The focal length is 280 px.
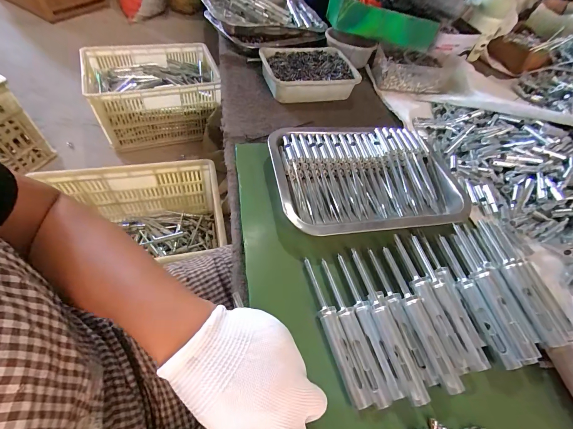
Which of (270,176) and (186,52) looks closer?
(270,176)

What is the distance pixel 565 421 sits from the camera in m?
0.266

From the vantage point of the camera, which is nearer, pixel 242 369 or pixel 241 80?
pixel 242 369

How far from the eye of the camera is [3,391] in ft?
0.491

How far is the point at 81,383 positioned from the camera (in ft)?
0.671

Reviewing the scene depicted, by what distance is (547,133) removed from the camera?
434mm

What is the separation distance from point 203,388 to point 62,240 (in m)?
0.179

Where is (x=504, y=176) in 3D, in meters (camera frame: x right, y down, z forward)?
(0.343, -0.060, 0.438)

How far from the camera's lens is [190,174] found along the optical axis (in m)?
0.825

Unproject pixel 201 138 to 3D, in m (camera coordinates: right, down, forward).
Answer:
(-0.371, -0.331, 1.213)

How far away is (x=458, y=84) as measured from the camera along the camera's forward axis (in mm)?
564

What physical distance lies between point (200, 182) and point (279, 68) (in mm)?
468

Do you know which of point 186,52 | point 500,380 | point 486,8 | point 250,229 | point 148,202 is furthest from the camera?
point 186,52

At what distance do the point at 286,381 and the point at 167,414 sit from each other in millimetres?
274

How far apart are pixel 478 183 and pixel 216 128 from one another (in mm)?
992

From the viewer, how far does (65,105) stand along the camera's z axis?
1542 millimetres

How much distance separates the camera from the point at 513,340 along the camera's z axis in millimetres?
269

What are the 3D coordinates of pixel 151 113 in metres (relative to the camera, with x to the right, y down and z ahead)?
(-0.492, -0.371, 1.014)

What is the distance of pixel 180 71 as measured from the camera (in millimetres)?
1121

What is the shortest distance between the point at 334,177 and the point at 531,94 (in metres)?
0.565

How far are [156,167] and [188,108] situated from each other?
410 mm

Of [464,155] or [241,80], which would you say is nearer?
[464,155]

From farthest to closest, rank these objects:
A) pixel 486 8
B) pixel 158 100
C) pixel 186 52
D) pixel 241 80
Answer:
pixel 186 52
pixel 158 100
pixel 486 8
pixel 241 80
